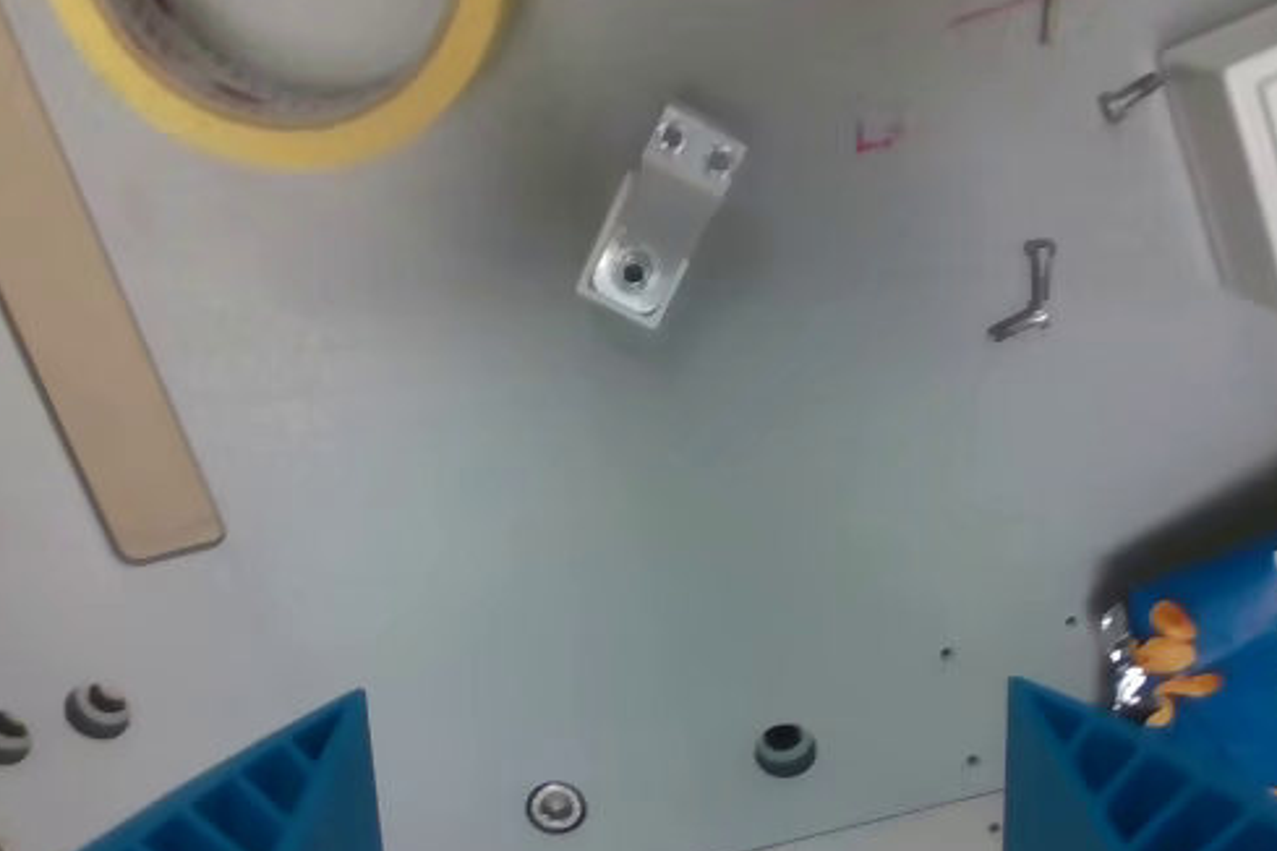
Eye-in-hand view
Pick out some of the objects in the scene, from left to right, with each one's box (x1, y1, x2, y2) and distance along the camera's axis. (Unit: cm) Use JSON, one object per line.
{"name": "metal screw", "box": [65, 684, 133, 741], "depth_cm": 45.9}
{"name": "metal screw", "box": [525, 783, 588, 835], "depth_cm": 47.5}
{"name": "metal bracket", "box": [577, 104, 747, 329], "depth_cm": 38.7}
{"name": "metal screw", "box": [1099, 73, 1165, 125], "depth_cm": 39.4}

